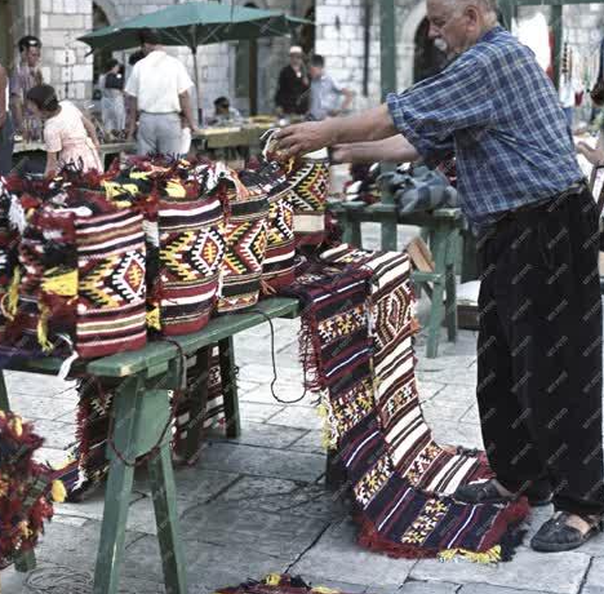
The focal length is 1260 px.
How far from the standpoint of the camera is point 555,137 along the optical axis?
410 cm

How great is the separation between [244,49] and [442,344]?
69.9 ft

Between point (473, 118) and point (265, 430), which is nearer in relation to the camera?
point (473, 118)

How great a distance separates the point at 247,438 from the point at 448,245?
2211 millimetres

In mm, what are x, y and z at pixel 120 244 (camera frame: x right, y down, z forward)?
(-468, -135, 3243)

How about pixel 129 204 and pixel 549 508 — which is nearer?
pixel 129 204

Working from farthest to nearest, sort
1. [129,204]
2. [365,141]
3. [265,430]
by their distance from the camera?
[265,430], [365,141], [129,204]

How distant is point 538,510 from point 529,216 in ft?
3.87

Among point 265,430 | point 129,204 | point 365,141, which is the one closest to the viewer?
point 129,204

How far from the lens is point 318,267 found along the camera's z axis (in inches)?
182

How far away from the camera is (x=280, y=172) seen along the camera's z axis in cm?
441

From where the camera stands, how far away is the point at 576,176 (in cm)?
413

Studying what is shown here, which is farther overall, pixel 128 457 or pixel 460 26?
pixel 460 26

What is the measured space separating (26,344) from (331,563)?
53.0 inches

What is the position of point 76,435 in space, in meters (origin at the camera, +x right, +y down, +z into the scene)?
(-0.83, 0.51, 4.66)

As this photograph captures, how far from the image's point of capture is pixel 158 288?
3452 millimetres

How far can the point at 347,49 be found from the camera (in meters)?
23.0

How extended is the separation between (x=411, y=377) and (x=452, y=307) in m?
2.62

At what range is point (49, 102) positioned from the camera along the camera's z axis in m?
9.94

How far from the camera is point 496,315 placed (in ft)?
14.5

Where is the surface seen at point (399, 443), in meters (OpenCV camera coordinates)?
(0.37, 0.55, 4.75)

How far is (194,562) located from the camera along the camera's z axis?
4125mm

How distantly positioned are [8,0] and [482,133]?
574 inches
